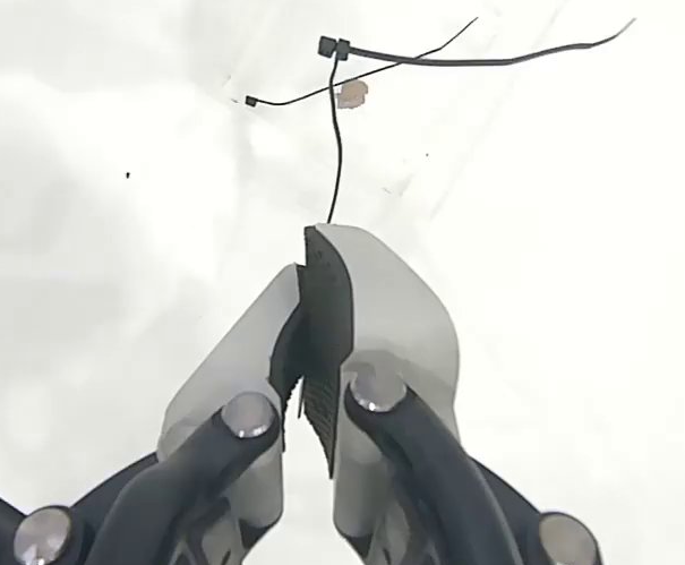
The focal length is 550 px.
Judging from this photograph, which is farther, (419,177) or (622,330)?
(622,330)

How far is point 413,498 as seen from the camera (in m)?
0.078

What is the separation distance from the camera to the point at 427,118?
0.740 feet

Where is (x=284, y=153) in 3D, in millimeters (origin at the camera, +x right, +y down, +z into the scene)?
(-25, -51, 222)

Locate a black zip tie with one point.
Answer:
(336, 135)

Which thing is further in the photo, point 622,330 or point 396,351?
point 622,330

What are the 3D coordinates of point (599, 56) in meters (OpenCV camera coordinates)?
(0.112, -0.097, 0.229)

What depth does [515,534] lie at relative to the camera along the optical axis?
0.074m

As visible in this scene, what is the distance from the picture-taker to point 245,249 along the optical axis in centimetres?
23.1

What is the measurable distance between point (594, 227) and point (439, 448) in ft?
0.667

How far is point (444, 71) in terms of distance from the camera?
221mm

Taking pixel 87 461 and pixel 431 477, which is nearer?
pixel 431 477

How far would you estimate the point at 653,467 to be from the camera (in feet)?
0.951

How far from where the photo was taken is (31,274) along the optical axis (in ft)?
0.723

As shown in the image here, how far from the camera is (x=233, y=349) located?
101mm

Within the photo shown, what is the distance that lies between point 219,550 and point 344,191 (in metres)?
0.167

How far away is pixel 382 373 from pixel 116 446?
20.3 centimetres

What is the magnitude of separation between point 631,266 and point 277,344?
214mm
